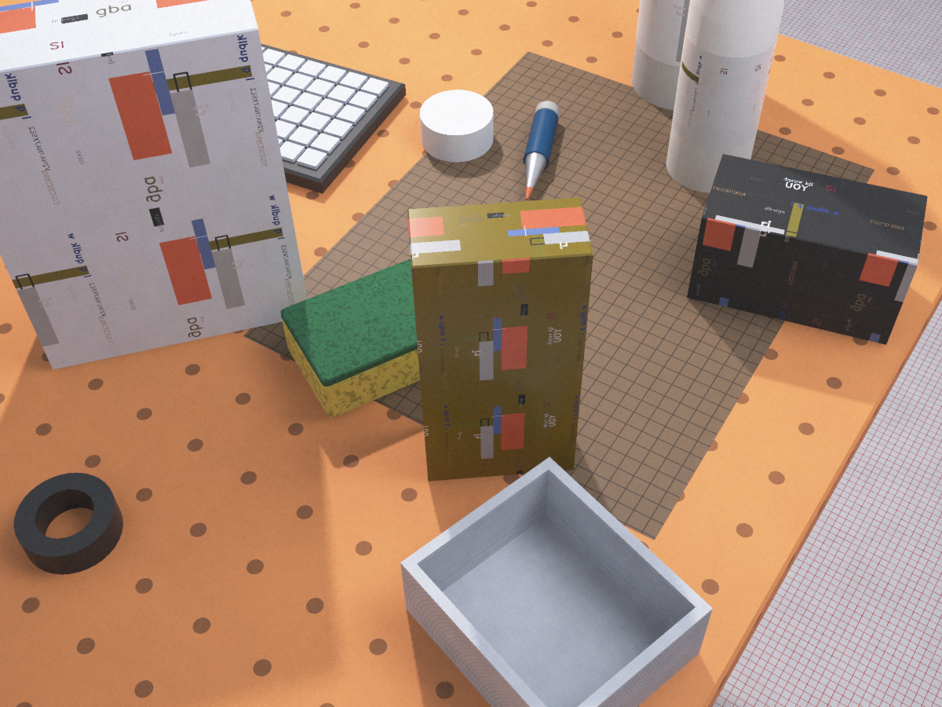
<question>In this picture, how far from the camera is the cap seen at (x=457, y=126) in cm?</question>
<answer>~83.3 cm</answer>
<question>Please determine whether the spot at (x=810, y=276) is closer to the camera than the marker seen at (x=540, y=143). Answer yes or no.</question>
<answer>Yes</answer>
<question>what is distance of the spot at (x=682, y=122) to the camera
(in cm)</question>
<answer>~78.9 cm</answer>
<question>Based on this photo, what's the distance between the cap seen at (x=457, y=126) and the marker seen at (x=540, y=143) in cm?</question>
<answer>~6.3 cm</answer>
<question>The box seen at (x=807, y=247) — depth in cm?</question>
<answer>~68.4 cm</answer>
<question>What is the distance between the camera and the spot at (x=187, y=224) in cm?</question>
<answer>~66.1 cm</answer>
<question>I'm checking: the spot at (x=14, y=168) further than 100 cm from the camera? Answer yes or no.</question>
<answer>No</answer>
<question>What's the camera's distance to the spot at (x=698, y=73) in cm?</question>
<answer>~75.2 cm</answer>
